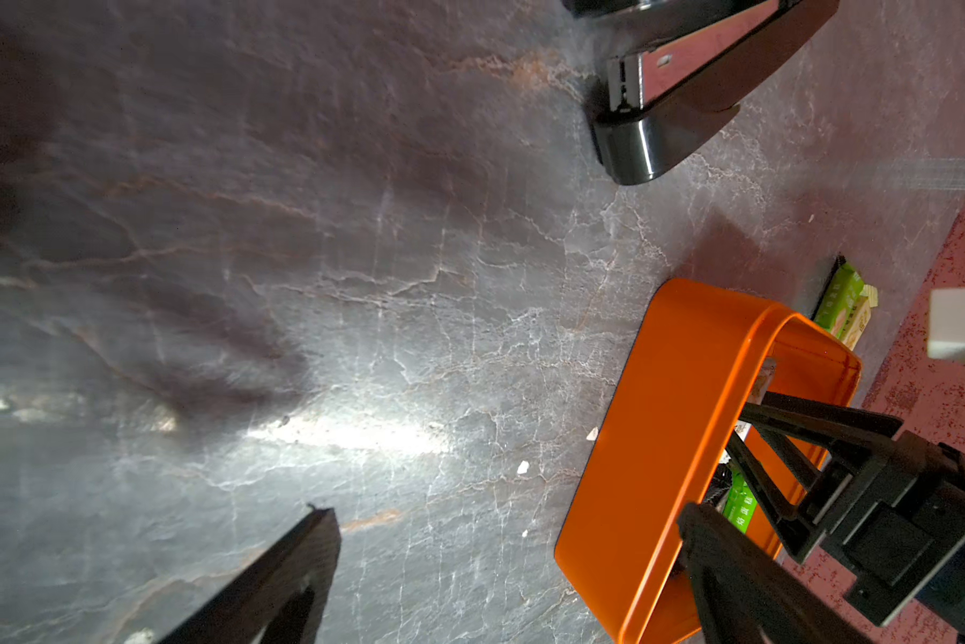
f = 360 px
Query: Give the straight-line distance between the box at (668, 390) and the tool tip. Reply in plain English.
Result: About 11.9 centimetres.
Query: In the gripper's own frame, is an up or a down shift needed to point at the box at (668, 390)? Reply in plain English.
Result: Move down.
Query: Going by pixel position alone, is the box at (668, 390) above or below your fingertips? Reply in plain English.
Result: In the picture, the box at (668, 390) is above the fingertips.
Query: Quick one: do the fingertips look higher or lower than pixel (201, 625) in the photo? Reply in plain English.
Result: In the photo, the fingertips appear higher than pixel (201, 625).
